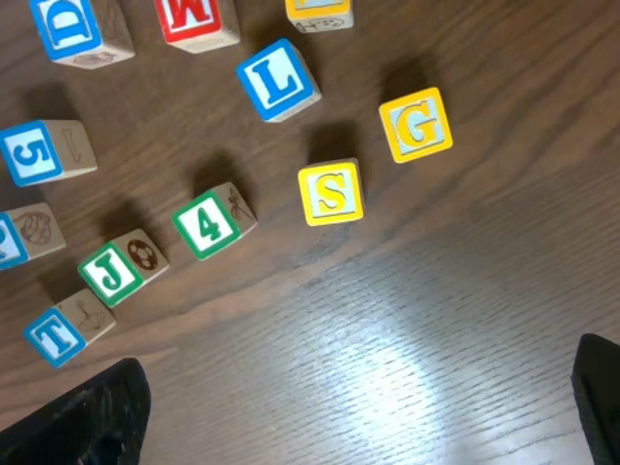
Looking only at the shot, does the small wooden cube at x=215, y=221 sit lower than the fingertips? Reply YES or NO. NO
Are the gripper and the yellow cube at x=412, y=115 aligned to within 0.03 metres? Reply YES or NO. NO
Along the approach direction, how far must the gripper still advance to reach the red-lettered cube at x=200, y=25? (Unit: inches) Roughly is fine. 6 inches
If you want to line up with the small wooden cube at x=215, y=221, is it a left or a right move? left
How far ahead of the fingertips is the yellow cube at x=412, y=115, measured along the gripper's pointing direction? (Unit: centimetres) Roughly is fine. 14 centimetres
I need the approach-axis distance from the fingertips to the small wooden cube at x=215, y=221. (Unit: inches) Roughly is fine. 5 inches
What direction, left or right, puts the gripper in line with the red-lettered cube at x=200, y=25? left
